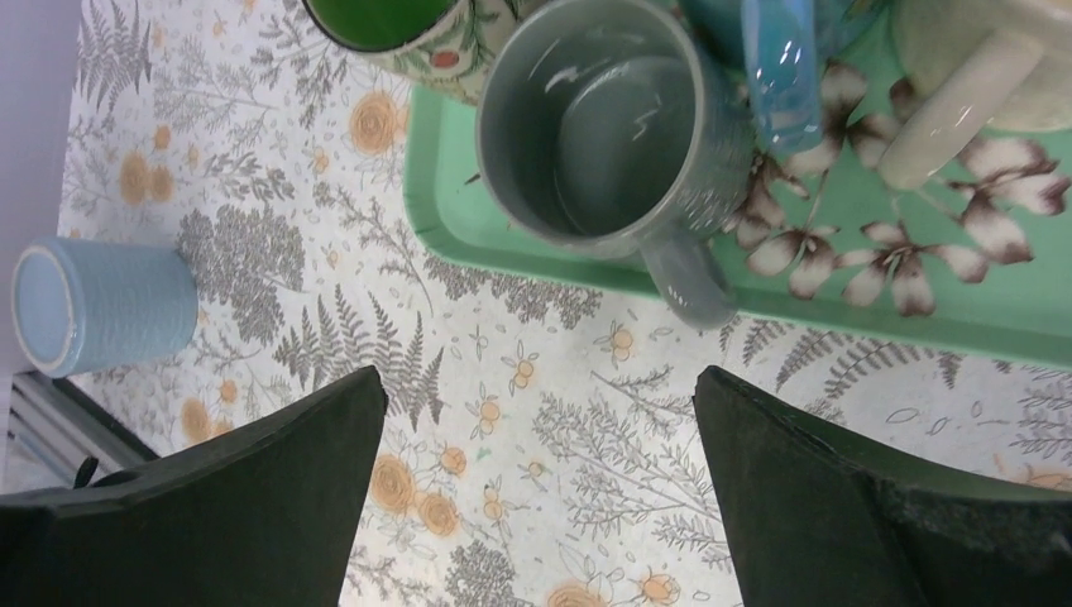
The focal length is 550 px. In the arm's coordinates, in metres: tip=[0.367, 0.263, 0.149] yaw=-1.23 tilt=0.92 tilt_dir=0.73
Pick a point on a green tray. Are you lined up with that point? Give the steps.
Green tray: pixel (999, 316)
Where the gripper would land if lowered straight down: (668, 333)
Offset right in the picture ~ 0.132 m
Offset up in the picture ~ 0.011 m
Picture right, in the arm's axes = (cos(yaw), sin(yaw)) = (cos(-1.23), sin(-1.23)) = (0.334, -0.942)
Picture up, in the arm's axes = (-sin(yaw), cos(yaw)) = (0.942, 0.334)
Move = offset right * picture right + offset up * picture up = 0.132 * (0.334, -0.942) + 0.011 * (0.942, 0.334) = (0.054, -0.121) m
New position = tip + move = (0.367, 0.263) + (0.054, -0.121) = (0.421, 0.142) m
Distance to move = sqrt(0.054**2 + (-0.121)**2) = 0.133 m
Lined up (within 0.02 m)? 0.133 >= 0.02, so no
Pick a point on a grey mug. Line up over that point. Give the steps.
Grey mug: pixel (616, 135)
Where the gripper would land if lowered straight down: (668, 333)
Offset right in the picture ~ -0.025 m
Offset up in the picture ~ 0.100 m
Picture right, in the arm's axes = (cos(yaw), sin(yaw)) = (cos(-1.23), sin(-1.23)) = (0.334, -0.942)
Picture up, in the arm's axes = (-sin(yaw), cos(yaw)) = (0.942, 0.334)
Move = offset right * picture right + offset up * picture up = -0.025 * (0.334, -0.942) + 0.100 * (0.942, 0.334) = (0.086, 0.057) m
New position = tip + move = (0.367, 0.263) + (0.086, 0.057) = (0.453, 0.320) m
Distance to move = sqrt(0.086**2 + 0.057**2) = 0.103 m
Lined up before the move (within 0.02 m)? 0.103 >= 0.02, so no
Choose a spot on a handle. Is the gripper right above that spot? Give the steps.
Handle: pixel (966, 101)
Where the gripper would land if lowered straight down: (668, 333)
Offset right in the picture ~ 0.105 m
Offset up in the picture ~ 0.076 m
Picture right, in the arm's axes = (cos(yaw), sin(yaw)) = (cos(-1.23), sin(-1.23)) = (0.334, -0.942)
Picture up, in the arm's axes = (-sin(yaw), cos(yaw)) = (0.942, 0.334)
Move = offset right * picture right + offset up * picture up = 0.105 * (0.334, -0.942) + 0.076 * (0.942, 0.334) = (0.107, -0.074) m
New position = tip + move = (0.367, 0.263) + (0.107, -0.074) = (0.474, 0.189) m
Distance to move = sqrt(0.107**2 + (-0.074)**2) = 0.130 m
Lined up (within 0.02 m)? 0.130 >= 0.02, so no
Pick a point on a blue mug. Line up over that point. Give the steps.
Blue mug: pixel (771, 37)
Where the gripper would land if lowered straight down: (668, 333)
Offset right in the picture ~ 0.056 m
Offset up in the picture ~ 0.094 m
Picture right, in the arm's axes = (cos(yaw), sin(yaw)) = (cos(-1.23), sin(-1.23)) = (0.334, -0.942)
Picture up, in the arm's axes = (-sin(yaw), cos(yaw)) = (0.942, 0.334)
Move = offset right * picture right + offset up * picture up = 0.056 * (0.334, -0.942) + 0.094 * (0.942, 0.334) = (0.107, -0.021) m
New position = tip + move = (0.367, 0.263) + (0.107, -0.021) = (0.474, 0.242) m
Distance to move = sqrt(0.107**2 + (-0.021)**2) = 0.109 m
Lined up before the move (within 0.02 m)? 0.109 >= 0.02, so no
